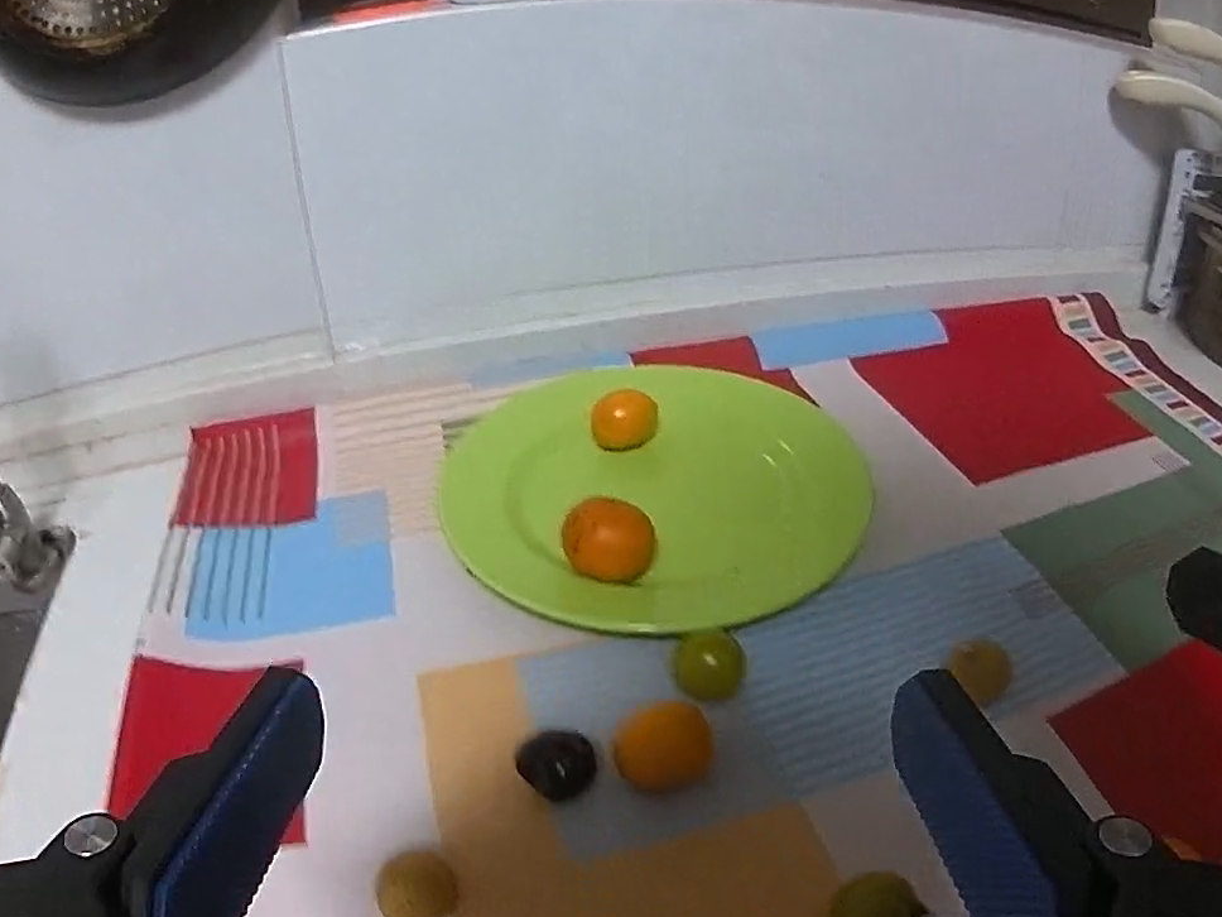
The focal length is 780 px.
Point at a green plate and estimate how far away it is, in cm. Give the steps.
Location: (782, 493)
Endpoints: (437, 502), (874, 502)
Apparent span = 874 - 437 = 437 px
Physical span ≈ 21.3 cm
Depth = focal length * physical span / apparent span = 780 * 21.3 / 437 = 38.0 cm
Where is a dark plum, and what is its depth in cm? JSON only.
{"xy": [554, 764], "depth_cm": 24.7}
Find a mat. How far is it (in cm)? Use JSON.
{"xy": [984, 392], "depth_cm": 47.6}
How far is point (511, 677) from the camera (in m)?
0.305
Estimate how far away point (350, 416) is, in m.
0.453
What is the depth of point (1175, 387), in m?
0.486
